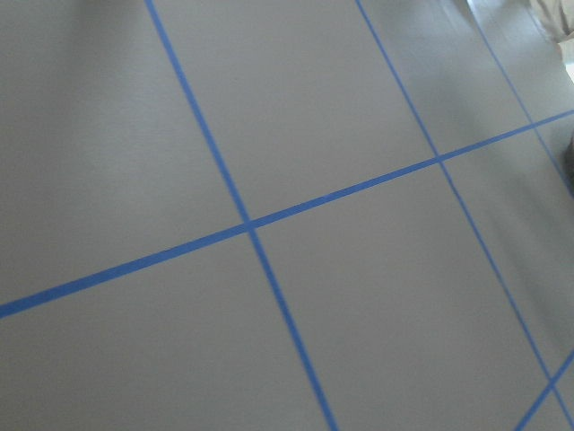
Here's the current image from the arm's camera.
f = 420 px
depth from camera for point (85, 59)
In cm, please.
43.3 centimetres
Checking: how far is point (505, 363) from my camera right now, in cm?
60.7 centimetres
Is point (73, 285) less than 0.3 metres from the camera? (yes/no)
No
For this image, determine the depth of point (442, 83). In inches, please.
31.2 inches
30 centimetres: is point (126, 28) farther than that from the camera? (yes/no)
Yes
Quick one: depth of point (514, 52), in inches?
40.4 inches
